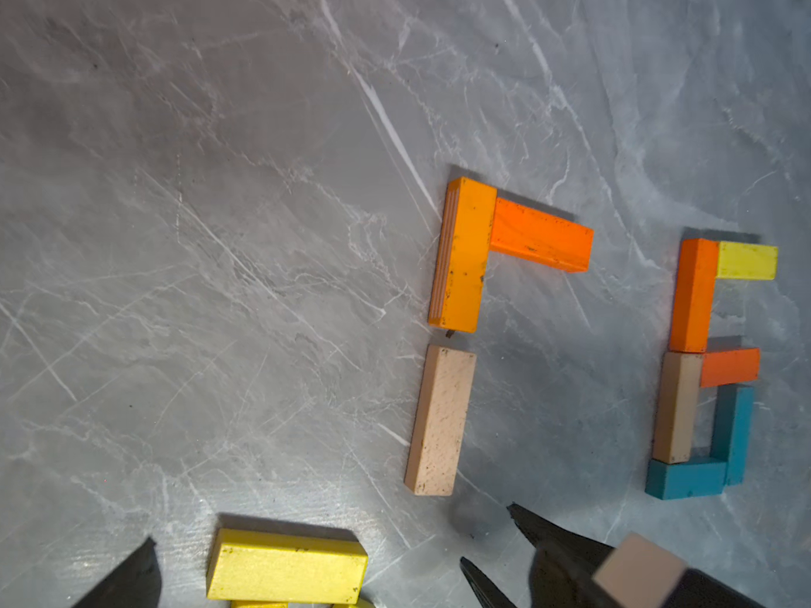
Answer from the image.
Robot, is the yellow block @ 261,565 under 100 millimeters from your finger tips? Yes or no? No
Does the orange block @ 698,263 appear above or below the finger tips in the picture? Above
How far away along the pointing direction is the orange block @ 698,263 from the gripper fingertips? Approx. 25.7 centimeters
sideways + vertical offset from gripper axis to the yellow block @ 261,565 4.8 centimeters left, 11.1 centimeters down
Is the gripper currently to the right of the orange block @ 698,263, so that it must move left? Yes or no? No
